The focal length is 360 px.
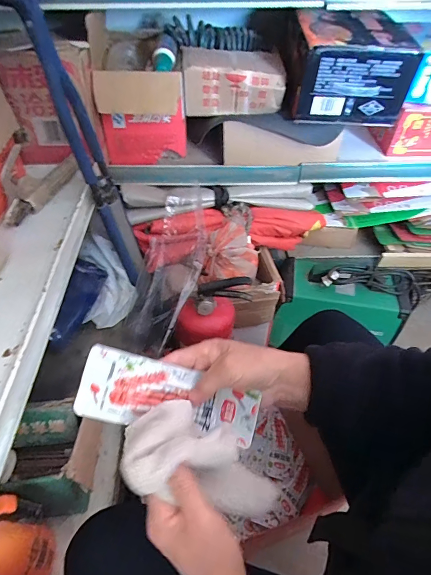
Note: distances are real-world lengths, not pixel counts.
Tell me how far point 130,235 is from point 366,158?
69.3 cm

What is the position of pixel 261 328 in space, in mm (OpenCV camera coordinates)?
(123, 110, 966)

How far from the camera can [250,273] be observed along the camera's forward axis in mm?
869

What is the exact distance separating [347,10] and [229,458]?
90.6cm

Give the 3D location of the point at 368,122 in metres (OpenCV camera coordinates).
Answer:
(0.370, -0.399, 0.867)

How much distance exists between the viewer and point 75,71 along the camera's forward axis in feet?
2.415

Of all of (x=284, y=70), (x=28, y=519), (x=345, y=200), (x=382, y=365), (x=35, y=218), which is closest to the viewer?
(x=382, y=365)

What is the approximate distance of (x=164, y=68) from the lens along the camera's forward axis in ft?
2.725

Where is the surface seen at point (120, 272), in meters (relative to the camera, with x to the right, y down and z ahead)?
(-0.233, -0.037, 0.877)

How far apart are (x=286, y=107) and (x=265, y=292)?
0.461 metres

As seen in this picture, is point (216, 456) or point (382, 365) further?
point (382, 365)

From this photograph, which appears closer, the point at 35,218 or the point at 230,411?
the point at 230,411

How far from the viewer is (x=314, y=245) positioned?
1.212 metres

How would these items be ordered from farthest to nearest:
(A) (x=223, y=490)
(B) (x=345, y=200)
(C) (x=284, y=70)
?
(B) (x=345, y=200) → (C) (x=284, y=70) → (A) (x=223, y=490)

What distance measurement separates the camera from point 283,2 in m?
0.709

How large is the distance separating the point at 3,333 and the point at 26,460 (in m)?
0.302

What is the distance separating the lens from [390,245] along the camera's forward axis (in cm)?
112.1

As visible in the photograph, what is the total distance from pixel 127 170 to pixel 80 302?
0.378 m

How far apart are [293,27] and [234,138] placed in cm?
27.0

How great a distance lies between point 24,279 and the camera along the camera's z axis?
590 millimetres

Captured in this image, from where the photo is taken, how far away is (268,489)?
349 millimetres

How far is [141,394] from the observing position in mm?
345

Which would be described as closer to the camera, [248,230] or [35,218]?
[35,218]
